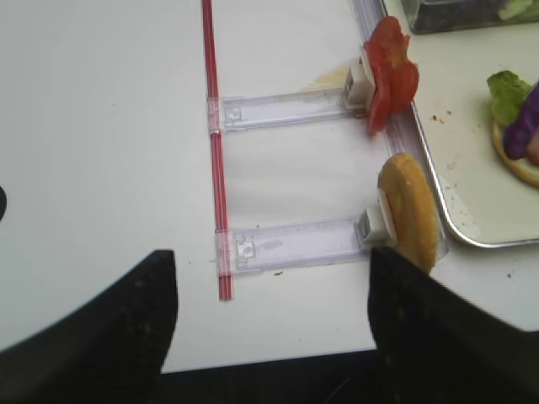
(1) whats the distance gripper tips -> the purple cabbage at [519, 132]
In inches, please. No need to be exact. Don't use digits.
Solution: Thirteen inches.
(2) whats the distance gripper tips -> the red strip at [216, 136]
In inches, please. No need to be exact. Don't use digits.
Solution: Eleven inches.
